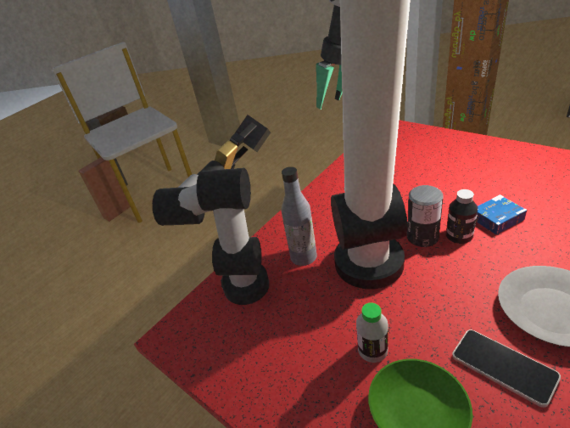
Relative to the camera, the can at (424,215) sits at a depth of 34.4 inches.
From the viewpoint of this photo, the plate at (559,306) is 30.5 inches away.
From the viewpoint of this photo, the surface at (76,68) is 87.4 inches away.
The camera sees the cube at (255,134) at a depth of 38.3 inches.
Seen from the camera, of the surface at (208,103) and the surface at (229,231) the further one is the surface at (208,103).
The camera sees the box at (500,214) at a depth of 36.8 inches.
